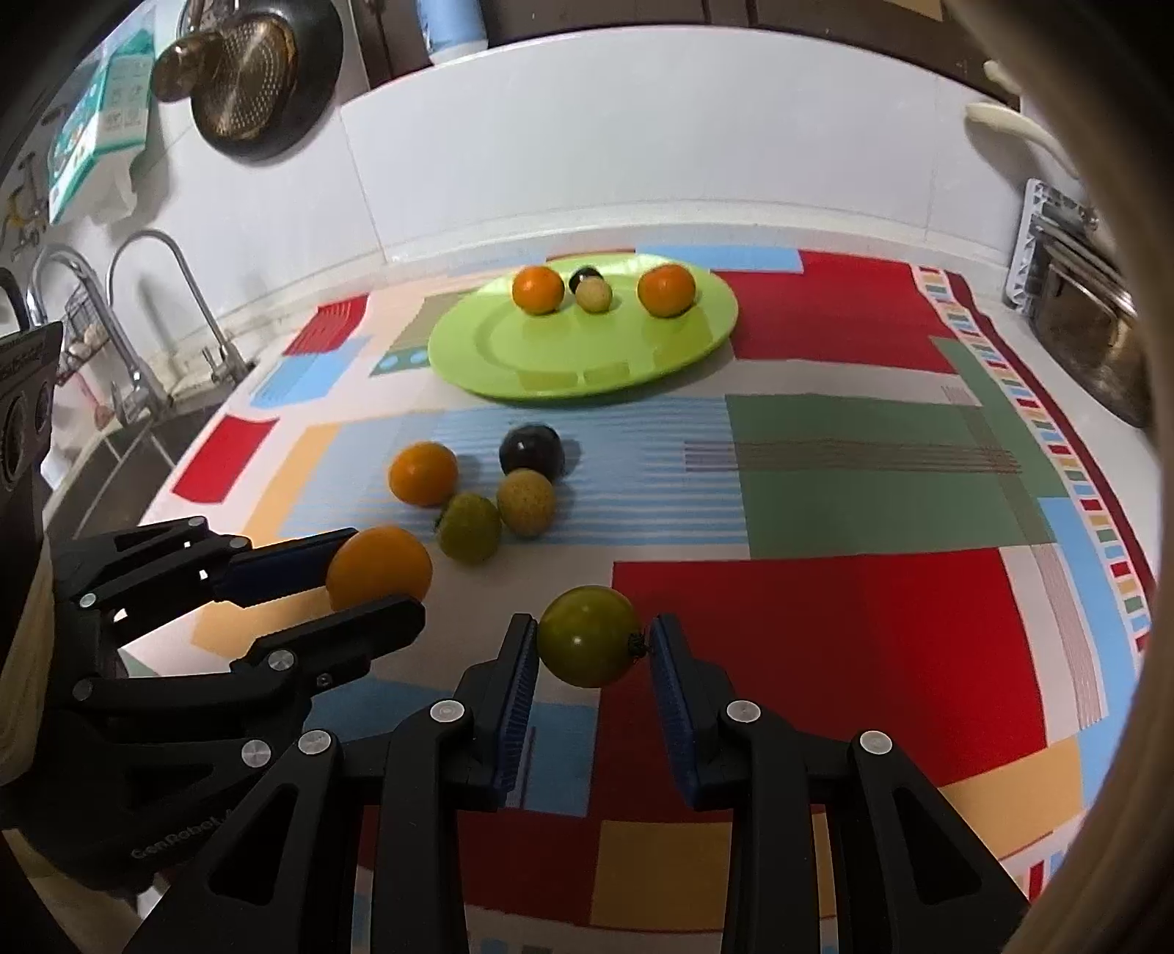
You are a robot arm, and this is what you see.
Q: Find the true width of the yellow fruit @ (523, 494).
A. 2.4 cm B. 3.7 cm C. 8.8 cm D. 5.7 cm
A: A. 2.4 cm
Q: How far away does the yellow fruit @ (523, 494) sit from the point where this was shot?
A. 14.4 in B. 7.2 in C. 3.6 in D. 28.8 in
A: B. 7.2 in
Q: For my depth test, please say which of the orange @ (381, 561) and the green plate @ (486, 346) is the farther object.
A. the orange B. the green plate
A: B. the green plate
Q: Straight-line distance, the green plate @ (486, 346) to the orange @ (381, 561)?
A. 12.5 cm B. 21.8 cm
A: B. 21.8 cm
